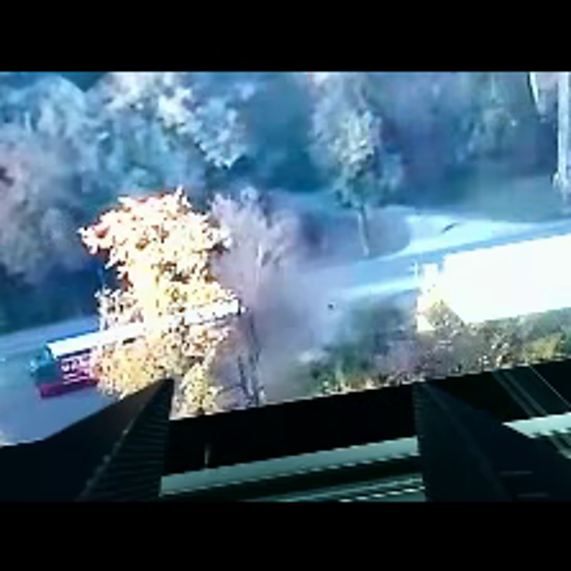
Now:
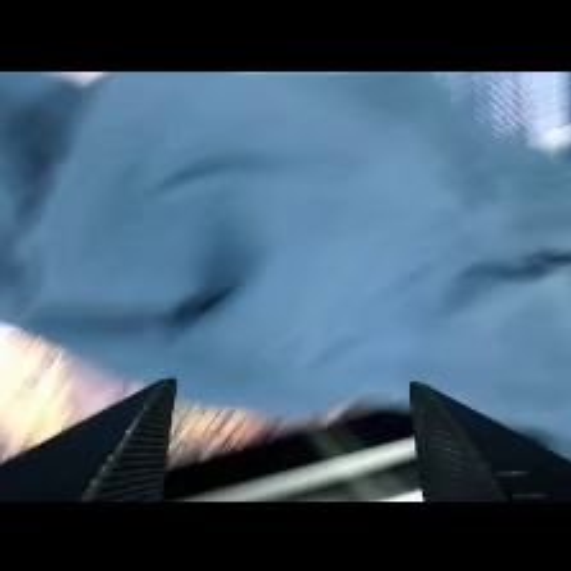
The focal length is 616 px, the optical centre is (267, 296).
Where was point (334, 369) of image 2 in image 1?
out of view
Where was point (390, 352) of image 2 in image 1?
out of view
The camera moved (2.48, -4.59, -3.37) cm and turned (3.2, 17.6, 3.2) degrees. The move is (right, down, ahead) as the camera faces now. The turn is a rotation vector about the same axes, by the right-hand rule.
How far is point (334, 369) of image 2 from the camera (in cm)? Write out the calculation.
In image 1: out of view, so can't triangulate
Estimated depth ≈ 36.1 cm
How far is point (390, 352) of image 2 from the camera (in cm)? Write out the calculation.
In image 1: out of view, so can't triangulate
Estimated depth ≈ 37.2 cm
